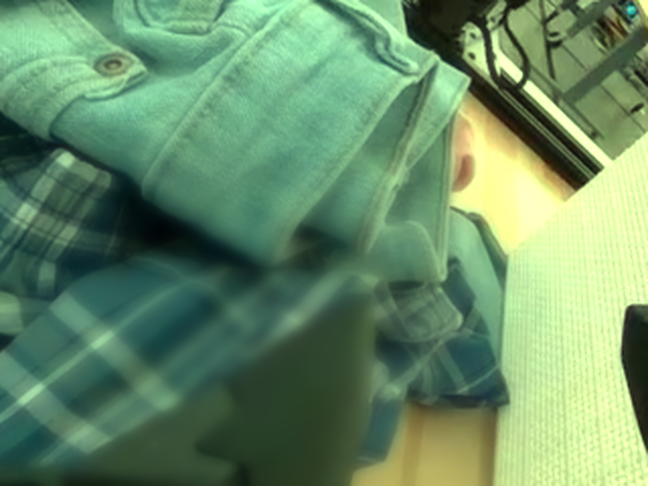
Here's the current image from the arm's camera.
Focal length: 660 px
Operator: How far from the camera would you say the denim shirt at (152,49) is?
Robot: 180 mm
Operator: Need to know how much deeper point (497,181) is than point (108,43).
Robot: 342 mm
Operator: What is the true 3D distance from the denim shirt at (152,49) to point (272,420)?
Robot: 136 mm
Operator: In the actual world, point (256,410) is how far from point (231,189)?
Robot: 106 mm
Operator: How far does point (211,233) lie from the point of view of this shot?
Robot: 178 mm
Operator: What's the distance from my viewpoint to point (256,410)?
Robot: 71 mm
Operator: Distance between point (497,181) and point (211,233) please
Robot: 391 mm
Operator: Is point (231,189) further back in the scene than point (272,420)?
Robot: yes
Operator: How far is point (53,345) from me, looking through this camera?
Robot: 159 mm
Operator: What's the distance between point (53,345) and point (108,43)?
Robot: 80 mm
